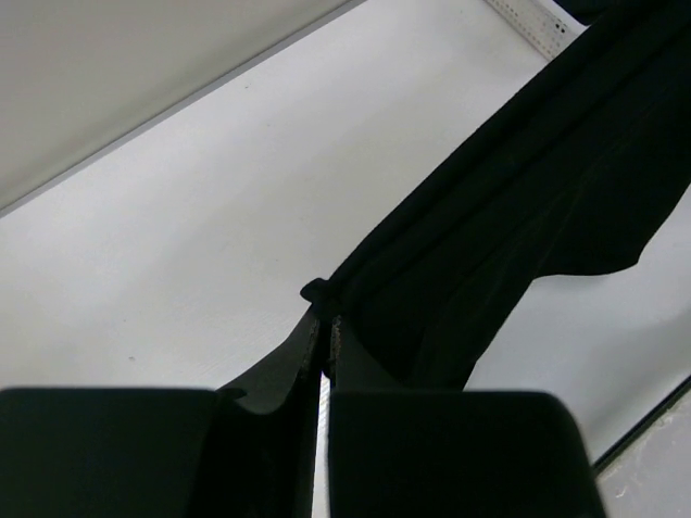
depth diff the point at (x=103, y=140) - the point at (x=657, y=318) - 99 mm.
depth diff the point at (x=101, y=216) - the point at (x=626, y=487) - 128 mm.
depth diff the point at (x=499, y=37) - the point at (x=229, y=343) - 141 mm.
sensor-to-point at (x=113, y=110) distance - 593 mm.
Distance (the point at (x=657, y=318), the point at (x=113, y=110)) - 767 mm.
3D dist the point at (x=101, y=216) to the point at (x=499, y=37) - 650 mm.
